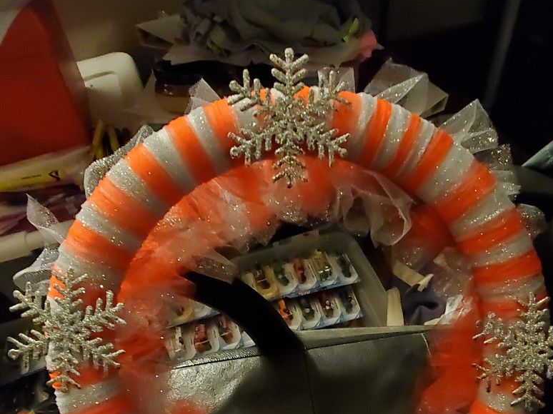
What distance is the black strap located at (247,312) from the camera at? Answer in cm.
=> 82.9 centimeters
What distance is the wreath located at (299,185) from the camera at? Answer in cm.
=> 72.1 centimeters
What distance is point (208,268) from the camera at? Answer in cm.
=> 76.3 centimeters
What distance is the large snowflake ornament located at (288,118) from the camera at? Answer in cm.
=> 66.4 centimeters
What distance is point (392,382) from the camera at? Answer in cm.
=> 86.8 centimeters
What distance is point (198,250) from the camera at? Answer in cm.
=> 73.6 centimeters
Depth to point (236,387), please. Answer in cm.
=> 86.5 centimeters
Tell me how far it is between the black strap located at (247,312) and the large snowflake ornament located at (288,118). Answer in cm.
=> 22.9 centimeters
